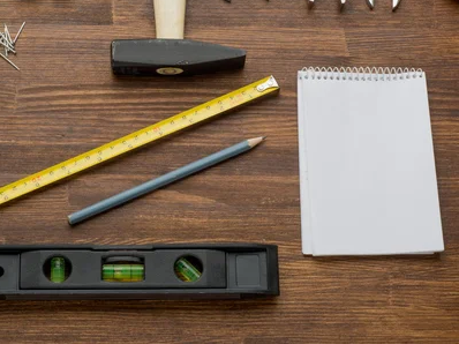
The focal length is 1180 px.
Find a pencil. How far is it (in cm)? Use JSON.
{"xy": [163, 180], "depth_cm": 93.4}
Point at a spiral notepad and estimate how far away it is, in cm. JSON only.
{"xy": [367, 163], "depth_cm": 95.0}
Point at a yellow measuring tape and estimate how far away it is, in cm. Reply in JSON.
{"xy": [102, 156], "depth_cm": 94.0}
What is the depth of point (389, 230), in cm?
93.3
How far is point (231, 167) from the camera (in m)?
0.947
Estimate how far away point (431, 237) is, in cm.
93.1
